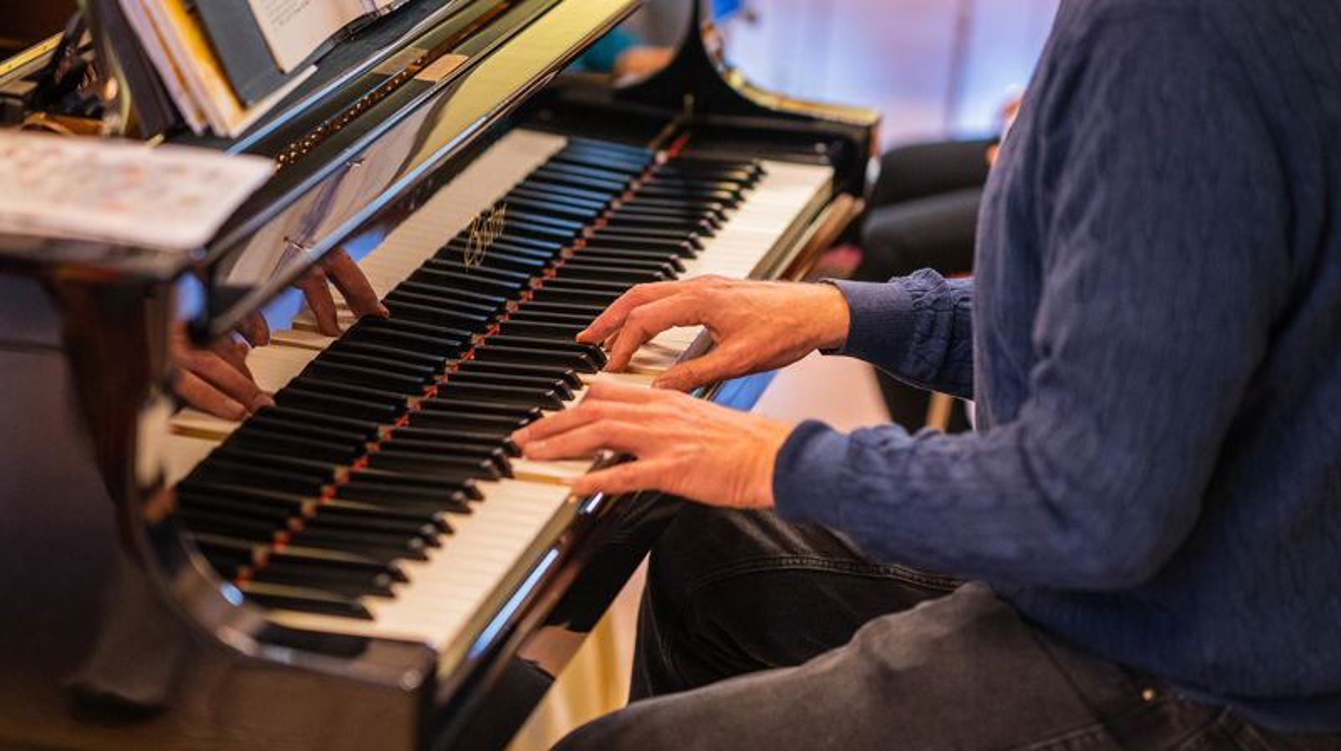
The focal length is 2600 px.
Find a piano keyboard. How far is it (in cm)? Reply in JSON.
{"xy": [455, 383], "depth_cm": 206.0}
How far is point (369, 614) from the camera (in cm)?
174.1
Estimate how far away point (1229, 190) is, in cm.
166.4
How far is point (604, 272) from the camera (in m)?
2.305
